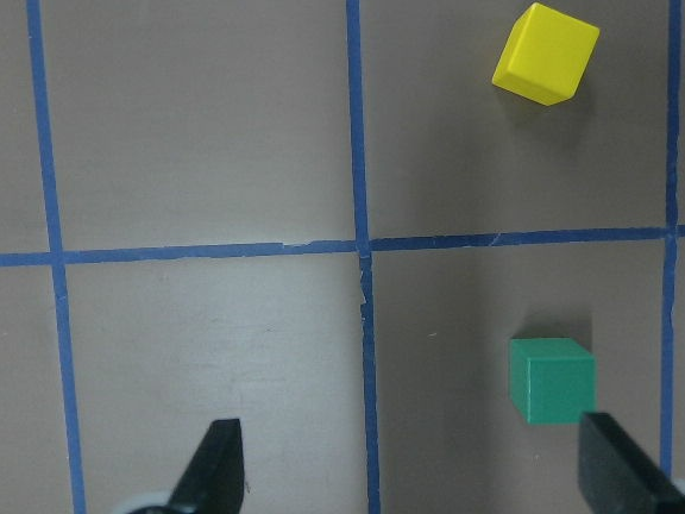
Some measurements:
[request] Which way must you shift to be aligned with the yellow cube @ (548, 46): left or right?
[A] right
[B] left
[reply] [A] right
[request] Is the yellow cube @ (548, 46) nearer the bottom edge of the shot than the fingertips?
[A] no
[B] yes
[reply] [A] no
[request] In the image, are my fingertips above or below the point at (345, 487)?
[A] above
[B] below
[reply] [A] above
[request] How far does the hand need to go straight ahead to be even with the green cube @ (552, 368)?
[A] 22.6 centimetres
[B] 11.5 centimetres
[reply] [A] 22.6 centimetres
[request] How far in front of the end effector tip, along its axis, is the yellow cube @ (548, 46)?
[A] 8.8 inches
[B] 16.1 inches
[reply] [A] 8.8 inches
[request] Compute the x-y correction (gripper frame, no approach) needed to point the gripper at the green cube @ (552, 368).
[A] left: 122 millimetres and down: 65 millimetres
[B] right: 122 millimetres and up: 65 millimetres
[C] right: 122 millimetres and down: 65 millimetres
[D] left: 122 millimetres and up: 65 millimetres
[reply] [C] right: 122 millimetres and down: 65 millimetres
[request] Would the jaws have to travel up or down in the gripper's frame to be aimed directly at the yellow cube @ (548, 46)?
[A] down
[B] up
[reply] [B] up
